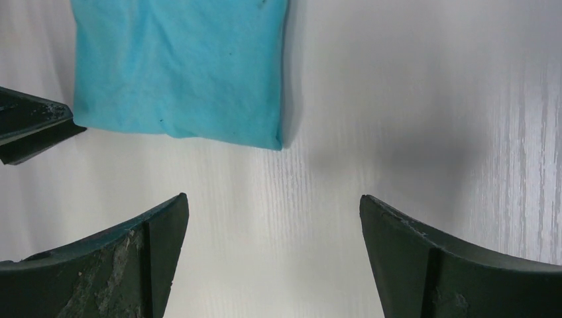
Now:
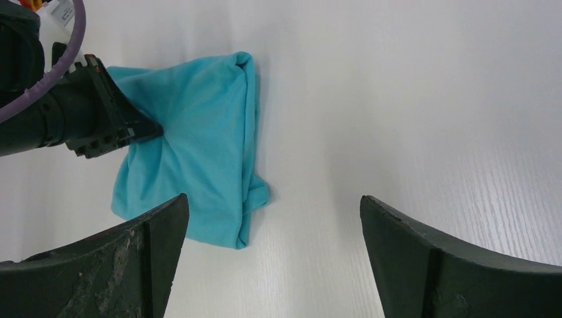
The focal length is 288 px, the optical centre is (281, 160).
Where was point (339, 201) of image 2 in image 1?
hidden
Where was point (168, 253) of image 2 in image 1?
on the gripper
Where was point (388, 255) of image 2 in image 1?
on the gripper
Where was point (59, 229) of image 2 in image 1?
[43, 180]
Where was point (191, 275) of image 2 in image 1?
[195, 278]
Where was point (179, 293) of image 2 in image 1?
[182, 293]
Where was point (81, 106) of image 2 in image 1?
out of view
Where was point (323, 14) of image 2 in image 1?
out of view
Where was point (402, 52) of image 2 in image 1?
out of view
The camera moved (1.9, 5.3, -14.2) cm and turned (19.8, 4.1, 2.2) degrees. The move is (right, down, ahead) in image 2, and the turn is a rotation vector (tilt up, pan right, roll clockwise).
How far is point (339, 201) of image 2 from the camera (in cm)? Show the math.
Match in image 1: hidden, so can't triangulate
Estimated depth: about 27.6 cm
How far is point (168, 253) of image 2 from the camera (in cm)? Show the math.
Match in image 1: it moves with the camera, so can't triangulate
Estimated depth: about 12.1 cm
